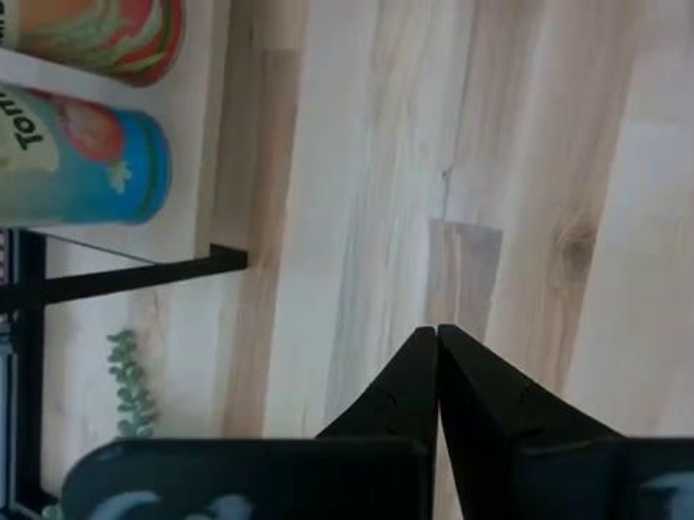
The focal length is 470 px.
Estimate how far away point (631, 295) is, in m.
0.218
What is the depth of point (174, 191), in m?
0.258
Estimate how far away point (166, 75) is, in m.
0.252
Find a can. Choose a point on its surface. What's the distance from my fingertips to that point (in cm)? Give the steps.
Where the fingertips would meet: pixel (433, 346), depth ≈ 11.0 cm
Can: pixel (44, 159), depth ≈ 19.6 cm
Forward = object depth - fingertip depth = 19.6 - 11.0 = 8.6 cm
Right of the fingertips ≈ -15.7 cm
Down from the fingertips ≈ -6.4 cm
Straight-line distance = √(forward² + right² + down²) = √(8.6² + (-15.7)² + (-6.4)²) = 19.0 cm
